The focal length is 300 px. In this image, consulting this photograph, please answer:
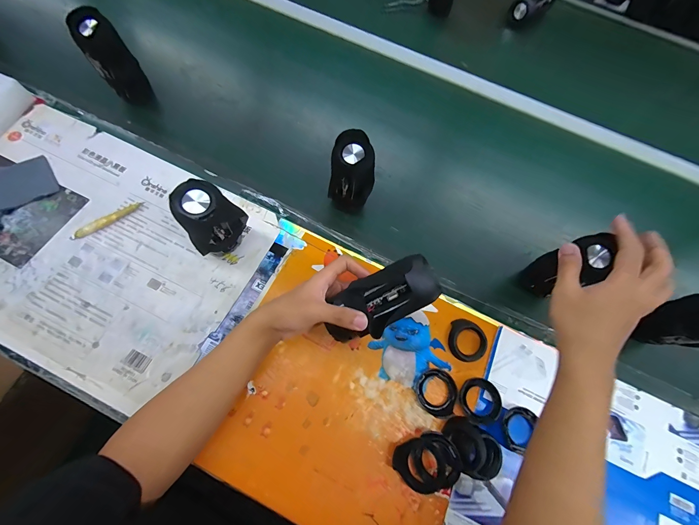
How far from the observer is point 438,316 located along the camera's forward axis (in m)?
0.505

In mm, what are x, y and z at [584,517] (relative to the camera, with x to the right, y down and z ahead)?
(218, 237, 282)

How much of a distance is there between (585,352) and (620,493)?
11.58 inches

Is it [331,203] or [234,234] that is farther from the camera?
[331,203]

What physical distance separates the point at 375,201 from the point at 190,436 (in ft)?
1.603

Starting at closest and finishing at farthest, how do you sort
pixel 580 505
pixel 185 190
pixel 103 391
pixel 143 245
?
pixel 580 505 < pixel 185 190 < pixel 103 391 < pixel 143 245

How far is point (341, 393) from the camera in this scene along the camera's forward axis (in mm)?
449

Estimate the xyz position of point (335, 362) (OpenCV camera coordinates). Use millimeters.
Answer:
(-22, 154, 466)

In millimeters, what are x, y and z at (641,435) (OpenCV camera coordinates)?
(444, 262, 461)

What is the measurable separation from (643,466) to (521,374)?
0.661 ft

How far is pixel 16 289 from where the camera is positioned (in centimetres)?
46.4

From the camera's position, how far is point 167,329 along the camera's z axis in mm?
458

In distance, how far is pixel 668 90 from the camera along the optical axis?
113.0 centimetres

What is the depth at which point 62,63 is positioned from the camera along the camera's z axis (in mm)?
900

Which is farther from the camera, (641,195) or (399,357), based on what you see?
(641,195)

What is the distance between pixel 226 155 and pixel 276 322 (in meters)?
0.489

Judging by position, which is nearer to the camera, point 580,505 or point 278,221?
point 580,505

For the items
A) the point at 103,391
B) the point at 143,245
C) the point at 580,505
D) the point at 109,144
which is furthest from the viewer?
the point at 109,144

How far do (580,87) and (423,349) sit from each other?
147.2cm

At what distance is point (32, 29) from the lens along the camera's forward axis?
0.788m

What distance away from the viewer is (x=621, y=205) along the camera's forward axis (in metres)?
0.895

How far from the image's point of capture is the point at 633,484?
1.447 ft

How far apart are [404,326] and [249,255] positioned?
0.936 ft
